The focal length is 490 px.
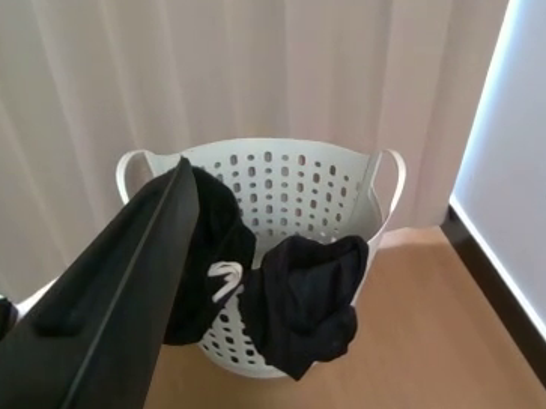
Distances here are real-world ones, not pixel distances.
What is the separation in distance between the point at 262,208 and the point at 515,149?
0.536m

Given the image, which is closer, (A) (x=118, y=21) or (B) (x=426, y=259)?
(A) (x=118, y=21)

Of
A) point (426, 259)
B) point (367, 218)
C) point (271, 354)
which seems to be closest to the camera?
point (271, 354)

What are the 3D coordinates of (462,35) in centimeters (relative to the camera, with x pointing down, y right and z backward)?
(-31.5, 35.2, -87.1)

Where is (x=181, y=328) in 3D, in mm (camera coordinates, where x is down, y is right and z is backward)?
(159, -115, -647)

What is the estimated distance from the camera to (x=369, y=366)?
3.140 ft

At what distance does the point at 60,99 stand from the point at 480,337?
90.7 cm

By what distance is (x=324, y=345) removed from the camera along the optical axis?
0.723 meters

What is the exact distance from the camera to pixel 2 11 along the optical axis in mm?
726

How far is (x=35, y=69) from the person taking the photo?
782 millimetres

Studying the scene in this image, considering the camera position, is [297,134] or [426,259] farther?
[426,259]

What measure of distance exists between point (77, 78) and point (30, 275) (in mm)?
472

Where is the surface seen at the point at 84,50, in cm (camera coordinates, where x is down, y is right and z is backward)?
(-23.6, -28.3, -79.0)

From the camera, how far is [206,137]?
3.109 feet

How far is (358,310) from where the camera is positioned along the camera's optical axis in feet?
3.468

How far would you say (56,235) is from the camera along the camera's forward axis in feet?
3.524

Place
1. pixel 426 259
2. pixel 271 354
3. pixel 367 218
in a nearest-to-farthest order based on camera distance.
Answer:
1. pixel 271 354
2. pixel 367 218
3. pixel 426 259

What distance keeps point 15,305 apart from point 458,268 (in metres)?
0.977

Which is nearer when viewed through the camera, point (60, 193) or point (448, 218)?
point (60, 193)

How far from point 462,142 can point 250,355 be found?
62.3 cm

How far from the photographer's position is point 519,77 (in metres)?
0.862

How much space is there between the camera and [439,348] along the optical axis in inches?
38.57

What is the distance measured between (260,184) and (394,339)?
0.429m
